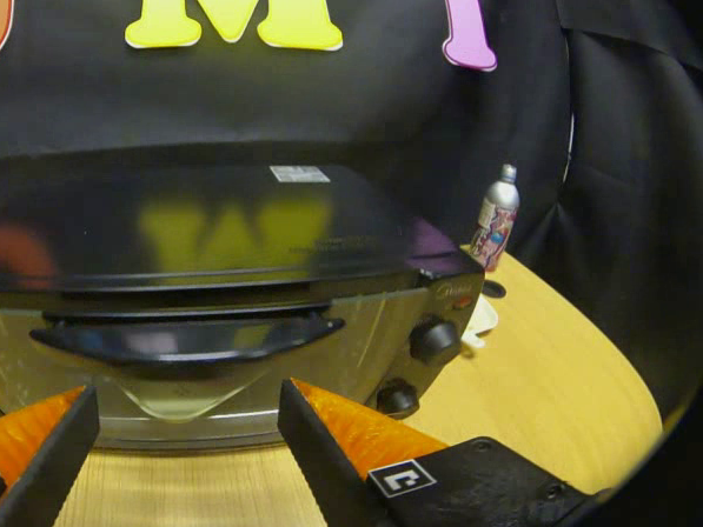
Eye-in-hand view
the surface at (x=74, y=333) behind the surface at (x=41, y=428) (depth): 5 centimetres
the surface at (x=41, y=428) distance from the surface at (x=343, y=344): 15 centimetres
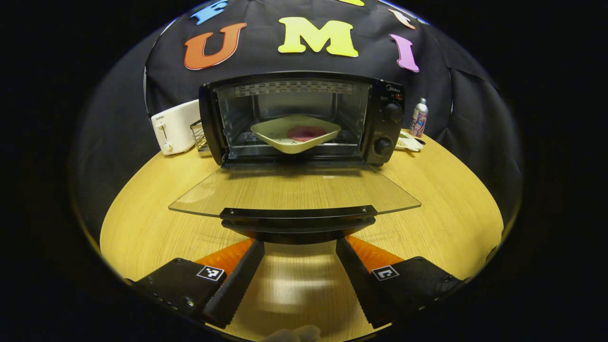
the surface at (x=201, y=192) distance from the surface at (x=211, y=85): 20 centimetres
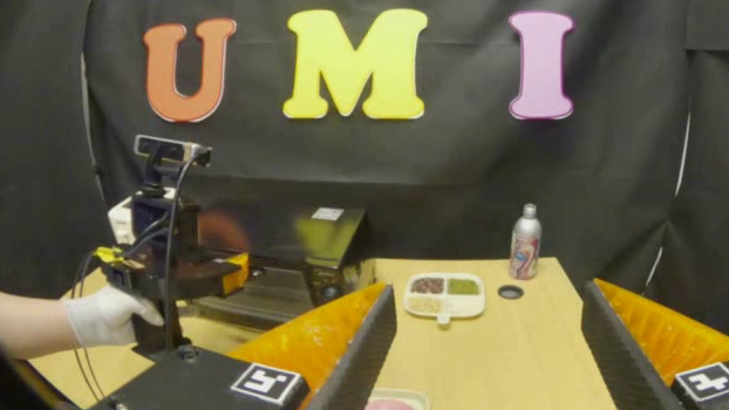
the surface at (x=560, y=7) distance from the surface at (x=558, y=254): 78 centimetres
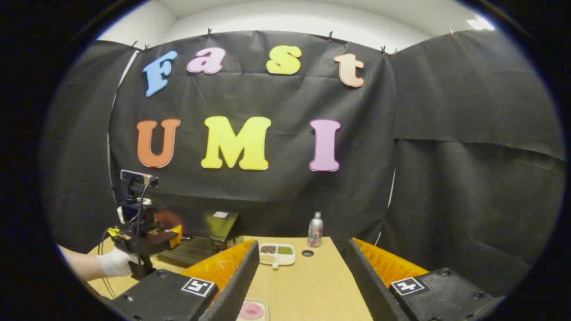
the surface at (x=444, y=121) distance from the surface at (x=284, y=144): 84 centimetres
